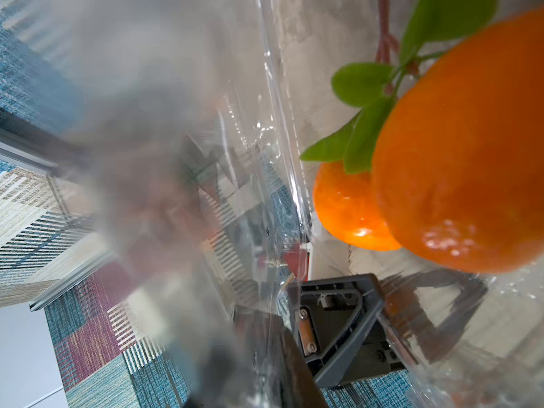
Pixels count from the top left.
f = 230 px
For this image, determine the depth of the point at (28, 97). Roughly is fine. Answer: Around 309 millimeters.
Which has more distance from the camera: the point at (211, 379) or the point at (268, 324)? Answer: The point at (268, 324) is further.
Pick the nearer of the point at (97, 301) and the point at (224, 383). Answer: The point at (224, 383) is closer.
